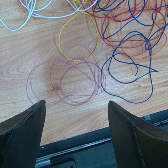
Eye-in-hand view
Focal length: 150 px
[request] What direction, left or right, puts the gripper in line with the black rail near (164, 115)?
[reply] Right
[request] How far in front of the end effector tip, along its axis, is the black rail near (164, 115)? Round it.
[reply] 10 cm
